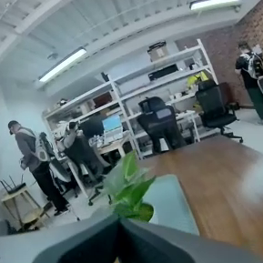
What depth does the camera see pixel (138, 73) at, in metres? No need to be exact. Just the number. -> 2.9
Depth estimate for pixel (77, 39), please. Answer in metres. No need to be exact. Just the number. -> 2.4
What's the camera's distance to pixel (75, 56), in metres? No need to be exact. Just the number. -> 2.3
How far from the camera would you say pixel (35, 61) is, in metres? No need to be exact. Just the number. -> 2.4
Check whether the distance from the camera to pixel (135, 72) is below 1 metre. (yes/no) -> No.
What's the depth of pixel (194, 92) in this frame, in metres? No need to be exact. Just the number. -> 2.6
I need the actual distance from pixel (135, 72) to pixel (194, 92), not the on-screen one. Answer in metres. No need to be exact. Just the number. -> 1.2
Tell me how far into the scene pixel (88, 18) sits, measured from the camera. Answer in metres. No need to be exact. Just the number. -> 2.0
